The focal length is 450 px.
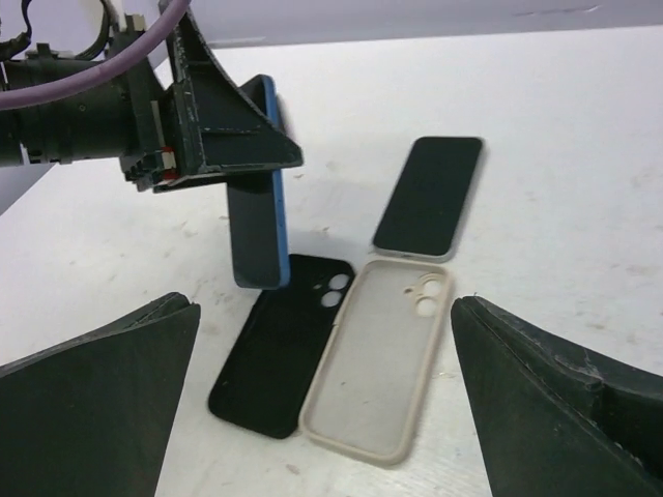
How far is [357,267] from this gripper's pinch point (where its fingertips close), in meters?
0.24

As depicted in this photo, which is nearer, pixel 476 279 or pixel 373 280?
pixel 476 279

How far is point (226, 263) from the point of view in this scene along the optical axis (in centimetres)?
44.2

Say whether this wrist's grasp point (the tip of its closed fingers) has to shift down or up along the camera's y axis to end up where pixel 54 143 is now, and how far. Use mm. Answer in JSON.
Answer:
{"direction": "up", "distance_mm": 75}

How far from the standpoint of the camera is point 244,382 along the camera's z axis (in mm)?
346

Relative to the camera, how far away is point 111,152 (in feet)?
0.86

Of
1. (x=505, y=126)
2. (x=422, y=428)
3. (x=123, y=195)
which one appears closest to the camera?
(x=422, y=428)

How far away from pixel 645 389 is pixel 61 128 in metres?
0.27

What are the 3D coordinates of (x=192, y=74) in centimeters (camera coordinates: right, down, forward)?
(-7.9, -9.9, 25.3)

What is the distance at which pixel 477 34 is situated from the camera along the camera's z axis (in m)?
0.58

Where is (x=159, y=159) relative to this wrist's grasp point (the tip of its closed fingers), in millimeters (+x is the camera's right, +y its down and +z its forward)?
(-95, -68, 105)

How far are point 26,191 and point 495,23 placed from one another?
731 mm

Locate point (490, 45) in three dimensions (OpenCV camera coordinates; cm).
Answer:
(19.4, -24.8, 54.5)

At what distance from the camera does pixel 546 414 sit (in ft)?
0.28

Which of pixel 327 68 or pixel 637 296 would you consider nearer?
pixel 637 296

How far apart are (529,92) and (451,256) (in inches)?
8.95

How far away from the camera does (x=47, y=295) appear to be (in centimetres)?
49.6

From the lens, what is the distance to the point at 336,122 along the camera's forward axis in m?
0.54

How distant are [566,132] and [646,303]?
18.9cm

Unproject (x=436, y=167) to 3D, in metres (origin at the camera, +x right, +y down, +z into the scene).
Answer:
(0.100, -0.077, 0.428)

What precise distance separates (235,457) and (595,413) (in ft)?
0.96

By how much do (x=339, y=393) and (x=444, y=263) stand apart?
13.4cm

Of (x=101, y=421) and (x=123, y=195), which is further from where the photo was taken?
(x=123, y=195)

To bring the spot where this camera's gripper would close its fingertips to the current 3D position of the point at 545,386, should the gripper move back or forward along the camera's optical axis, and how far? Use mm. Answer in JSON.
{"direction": "back", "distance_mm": 62}

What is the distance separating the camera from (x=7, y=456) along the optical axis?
6.4cm

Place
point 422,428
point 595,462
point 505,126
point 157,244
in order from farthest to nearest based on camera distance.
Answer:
point 157,244 > point 505,126 > point 422,428 > point 595,462

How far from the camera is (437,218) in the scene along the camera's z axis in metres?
0.39
